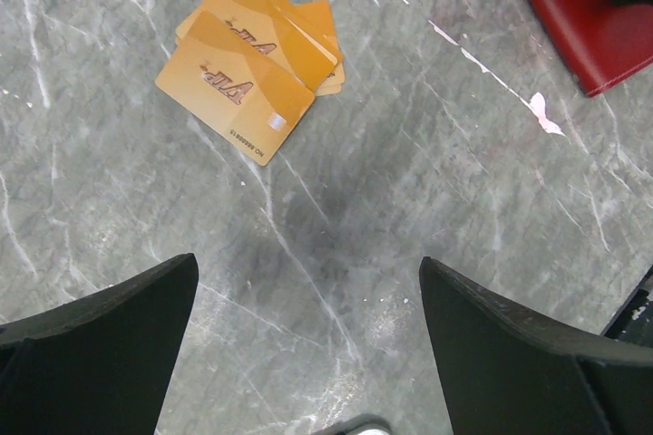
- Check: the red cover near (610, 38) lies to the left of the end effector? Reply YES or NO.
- NO
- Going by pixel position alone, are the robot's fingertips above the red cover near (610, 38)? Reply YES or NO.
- NO
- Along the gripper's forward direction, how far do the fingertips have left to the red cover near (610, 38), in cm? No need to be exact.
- 16 cm
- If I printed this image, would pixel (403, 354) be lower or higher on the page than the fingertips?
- lower
